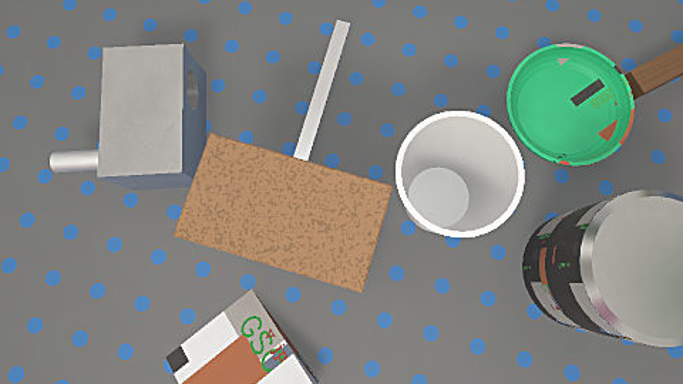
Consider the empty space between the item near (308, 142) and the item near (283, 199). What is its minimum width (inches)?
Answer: 0.2
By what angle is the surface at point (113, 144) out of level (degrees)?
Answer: 0
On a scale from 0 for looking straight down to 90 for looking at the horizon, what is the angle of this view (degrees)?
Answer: 9
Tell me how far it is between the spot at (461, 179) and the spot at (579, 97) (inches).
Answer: 4.1
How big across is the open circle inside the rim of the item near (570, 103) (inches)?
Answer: 3.2
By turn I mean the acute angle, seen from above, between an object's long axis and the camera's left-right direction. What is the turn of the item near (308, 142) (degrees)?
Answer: 74
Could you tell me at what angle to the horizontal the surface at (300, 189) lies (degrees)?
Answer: 0
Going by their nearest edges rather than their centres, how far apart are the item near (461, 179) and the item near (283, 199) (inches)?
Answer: 0.2
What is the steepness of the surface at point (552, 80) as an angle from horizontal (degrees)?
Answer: 0
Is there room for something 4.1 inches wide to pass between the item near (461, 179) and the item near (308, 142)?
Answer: no
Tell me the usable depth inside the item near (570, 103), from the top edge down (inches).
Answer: 0.6
